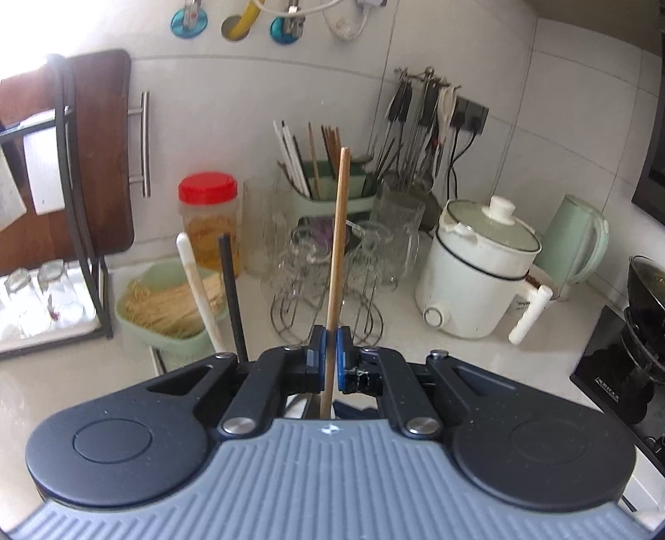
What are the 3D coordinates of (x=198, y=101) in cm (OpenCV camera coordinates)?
(-20.5, -24.5, 40.1)

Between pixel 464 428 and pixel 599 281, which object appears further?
pixel 599 281

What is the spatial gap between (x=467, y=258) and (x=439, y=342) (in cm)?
14.4

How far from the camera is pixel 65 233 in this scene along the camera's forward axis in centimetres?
31.6

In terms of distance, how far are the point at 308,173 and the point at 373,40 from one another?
0.978 ft

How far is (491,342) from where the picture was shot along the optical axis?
0.475 metres

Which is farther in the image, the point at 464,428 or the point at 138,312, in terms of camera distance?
the point at 138,312

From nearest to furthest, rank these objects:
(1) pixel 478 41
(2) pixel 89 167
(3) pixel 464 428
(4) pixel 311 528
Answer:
(4) pixel 311 528
(3) pixel 464 428
(2) pixel 89 167
(1) pixel 478 41

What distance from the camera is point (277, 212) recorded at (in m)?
0.462

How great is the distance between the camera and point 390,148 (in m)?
0.586

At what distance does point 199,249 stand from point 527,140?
1024 mm

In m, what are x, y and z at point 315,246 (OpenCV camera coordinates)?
(-0.021, -0.020, 0.399)

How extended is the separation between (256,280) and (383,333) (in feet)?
0.748

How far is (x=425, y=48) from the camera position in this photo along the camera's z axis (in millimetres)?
546

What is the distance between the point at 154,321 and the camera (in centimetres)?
33.2

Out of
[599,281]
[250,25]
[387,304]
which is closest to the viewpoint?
[250,25]

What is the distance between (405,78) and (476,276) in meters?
0.392

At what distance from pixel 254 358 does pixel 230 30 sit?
481mm

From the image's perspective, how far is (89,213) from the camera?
0.332 m

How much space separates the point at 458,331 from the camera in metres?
0.463

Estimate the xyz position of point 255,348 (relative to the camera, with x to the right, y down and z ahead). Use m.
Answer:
(-0.101, 0.116, 0.396)

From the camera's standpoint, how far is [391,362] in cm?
9.3

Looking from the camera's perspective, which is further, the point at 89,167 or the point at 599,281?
the point at 599,281
